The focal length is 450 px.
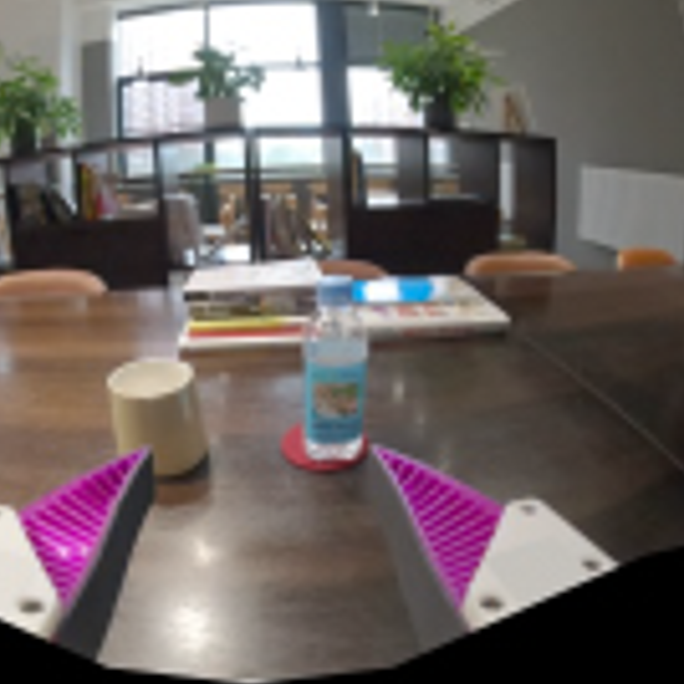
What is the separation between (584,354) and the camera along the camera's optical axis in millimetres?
640

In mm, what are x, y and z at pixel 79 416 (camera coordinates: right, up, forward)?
(-307, -99, 464)

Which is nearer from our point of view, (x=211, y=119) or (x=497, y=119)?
(x=211, y=119)

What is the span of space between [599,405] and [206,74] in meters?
1.94

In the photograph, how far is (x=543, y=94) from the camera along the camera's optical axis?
401.3 cm

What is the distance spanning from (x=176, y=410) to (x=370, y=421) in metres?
0.22

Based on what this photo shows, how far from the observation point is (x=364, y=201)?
72.06 inches

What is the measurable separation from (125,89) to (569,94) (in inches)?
230.25

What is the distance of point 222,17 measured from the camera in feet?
16.23

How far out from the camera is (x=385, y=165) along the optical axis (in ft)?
19.31

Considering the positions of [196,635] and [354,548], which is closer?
[196,635]

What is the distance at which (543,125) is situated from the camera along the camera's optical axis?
4180mm

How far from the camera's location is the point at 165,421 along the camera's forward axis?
36.5 cm

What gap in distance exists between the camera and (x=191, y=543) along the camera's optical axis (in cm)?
31.1

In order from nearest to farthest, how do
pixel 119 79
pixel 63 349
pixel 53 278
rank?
1. pixel 63 349
2. pixel 53 278
3. pixel 119 79

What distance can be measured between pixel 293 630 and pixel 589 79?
182.68 inches

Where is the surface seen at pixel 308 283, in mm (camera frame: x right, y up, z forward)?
(-54, 97, 737)

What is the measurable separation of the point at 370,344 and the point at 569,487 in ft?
1.32

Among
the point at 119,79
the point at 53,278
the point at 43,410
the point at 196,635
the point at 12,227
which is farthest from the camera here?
the point at 119,79

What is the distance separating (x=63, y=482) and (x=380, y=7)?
23.394ft

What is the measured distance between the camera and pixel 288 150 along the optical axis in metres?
5.65

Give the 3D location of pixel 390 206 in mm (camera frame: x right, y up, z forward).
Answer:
(218, 561, 1826)
